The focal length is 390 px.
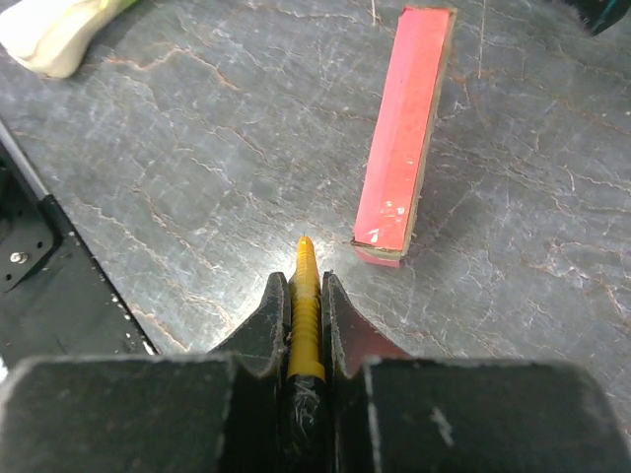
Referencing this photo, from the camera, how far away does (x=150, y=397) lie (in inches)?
1.28

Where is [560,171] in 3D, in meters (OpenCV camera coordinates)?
(0.155, -0.041, 0.240)

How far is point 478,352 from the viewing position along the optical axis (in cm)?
23.6

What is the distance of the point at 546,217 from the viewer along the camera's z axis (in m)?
0.238

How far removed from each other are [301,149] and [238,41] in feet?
0.377

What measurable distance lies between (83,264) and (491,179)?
32.3 centimetres

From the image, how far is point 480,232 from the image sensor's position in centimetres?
24.6

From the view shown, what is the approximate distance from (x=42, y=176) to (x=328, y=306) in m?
0.357

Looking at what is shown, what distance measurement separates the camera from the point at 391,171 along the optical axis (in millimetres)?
181

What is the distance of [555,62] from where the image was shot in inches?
9.88

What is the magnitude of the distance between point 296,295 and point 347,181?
0.527 feet

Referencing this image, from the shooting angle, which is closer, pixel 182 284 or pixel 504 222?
pixel 504 222

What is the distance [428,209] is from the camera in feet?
0.843

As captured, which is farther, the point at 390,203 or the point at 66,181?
the point at 66,181

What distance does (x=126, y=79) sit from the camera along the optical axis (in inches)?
13.49

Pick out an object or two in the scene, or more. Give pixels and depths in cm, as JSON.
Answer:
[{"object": "orange packet", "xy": [305, 306], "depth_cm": 11.9}]

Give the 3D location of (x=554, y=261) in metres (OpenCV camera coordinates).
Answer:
(0.147, 0.015, 0.233)

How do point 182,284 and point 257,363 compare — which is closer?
point 257,363
